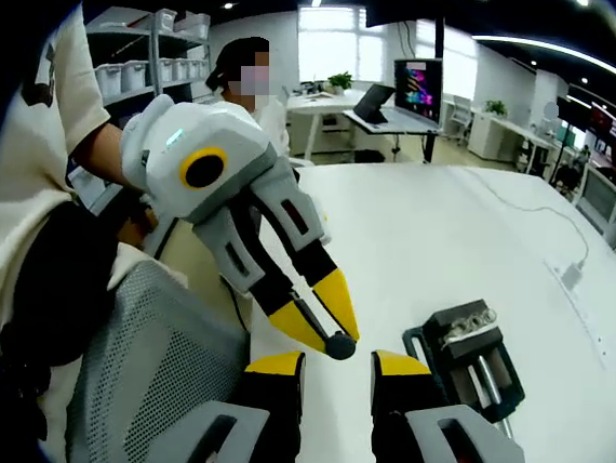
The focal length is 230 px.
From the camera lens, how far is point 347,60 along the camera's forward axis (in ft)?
10.830

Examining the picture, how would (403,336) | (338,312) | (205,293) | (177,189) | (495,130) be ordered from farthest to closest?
(495,130) → (205,293) → (403,336) → (338,312) → (177,189)

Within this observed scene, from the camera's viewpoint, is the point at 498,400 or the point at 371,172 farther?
the point at 371,172

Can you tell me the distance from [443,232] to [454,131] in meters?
4.276

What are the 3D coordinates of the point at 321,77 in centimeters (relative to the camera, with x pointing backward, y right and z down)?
(-355.1, 16.4, -285.8)

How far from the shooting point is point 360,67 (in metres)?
3.398

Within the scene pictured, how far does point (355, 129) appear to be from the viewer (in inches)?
111.60

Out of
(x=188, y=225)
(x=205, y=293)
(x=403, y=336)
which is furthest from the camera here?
(x=188, y=225)

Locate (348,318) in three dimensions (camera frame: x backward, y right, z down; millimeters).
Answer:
(-130, 24, 53)

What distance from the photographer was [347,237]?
386 mm

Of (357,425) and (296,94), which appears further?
(296,94)

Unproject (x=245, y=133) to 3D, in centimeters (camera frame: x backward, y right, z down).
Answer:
(-11.0, -3.4, -5.1)

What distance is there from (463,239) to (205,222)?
0.418 metres

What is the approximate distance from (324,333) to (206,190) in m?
0.112

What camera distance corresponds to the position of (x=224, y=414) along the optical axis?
5.0cm

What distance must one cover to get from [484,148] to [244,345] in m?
3.908

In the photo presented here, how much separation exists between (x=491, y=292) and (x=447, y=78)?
4.697 metres

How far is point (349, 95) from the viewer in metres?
2.422

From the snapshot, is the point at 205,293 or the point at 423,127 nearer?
the point at 423,127

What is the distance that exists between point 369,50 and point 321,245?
463.9cm

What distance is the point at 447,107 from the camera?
3166mm

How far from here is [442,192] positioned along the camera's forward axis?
49.7 centimetres

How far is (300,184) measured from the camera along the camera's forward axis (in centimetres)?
54.9
